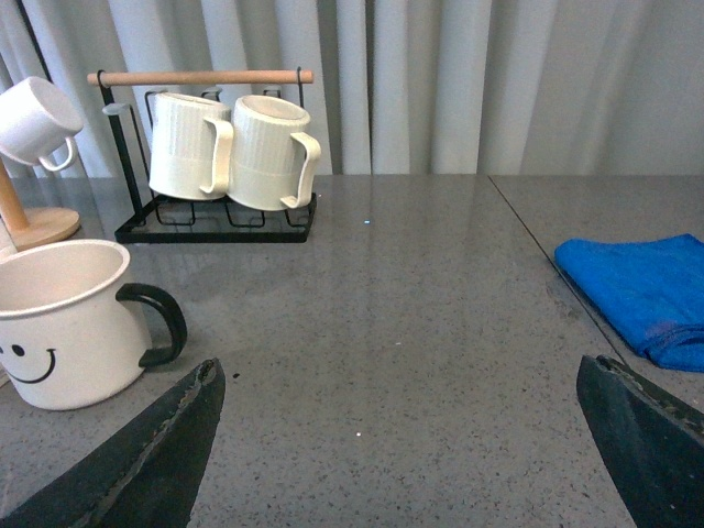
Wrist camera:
Looking at the image, how far left or right of the fingertips is the cup in cm?
Answer:
It's 17.6 centimeters left.
Say whether the blue cloth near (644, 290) is left of the gripper. Write 1 for yes and 0 for no.
Answer:
0
How much further along its pointing direction must the tool tip go to reach the level of the cup in cm?
Answer:
I'd say 13.2 centimeters.
How far ahead of the fingertips is the blue cloth, measured along the gripper's pointing direction in cm?
Answer:
Estimated 24.0 centimeters.
